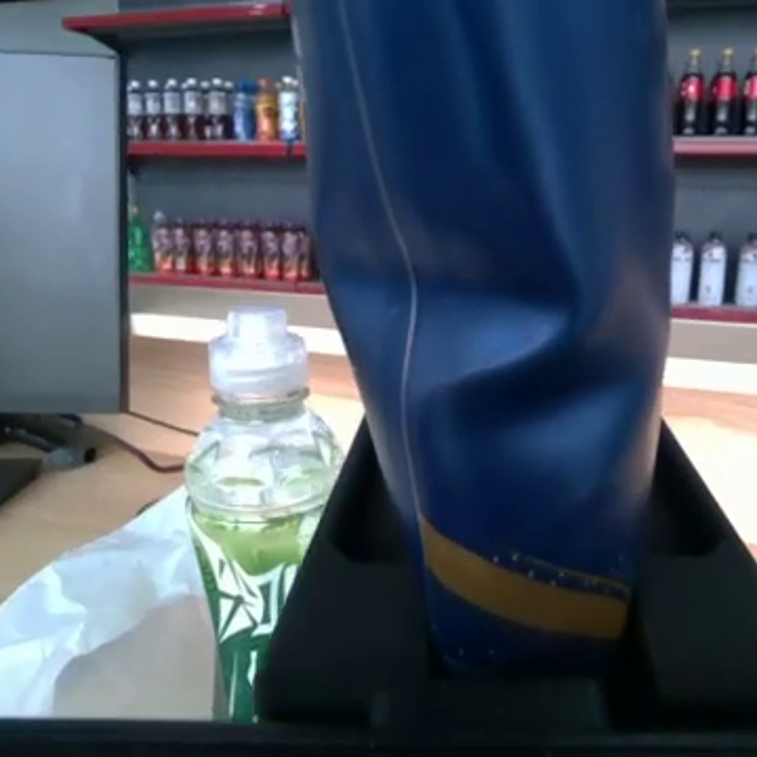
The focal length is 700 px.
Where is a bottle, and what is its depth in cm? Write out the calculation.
Location: (751, 274)
Endpoints: (747, 306), (756, 233)
Span in the image = sqrt((756 - 747)^2 + (306 - 233)^2) = 74 px
Actual span: about 19.7 cm
Depth = focal length * actual span / span in the image = 700 * 19.7 / 74 = 186.4 cm
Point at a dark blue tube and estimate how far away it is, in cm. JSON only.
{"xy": [461, 255], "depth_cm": 5.5}
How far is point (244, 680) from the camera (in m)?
0.31
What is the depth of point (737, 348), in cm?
49.0
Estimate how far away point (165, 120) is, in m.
1.95
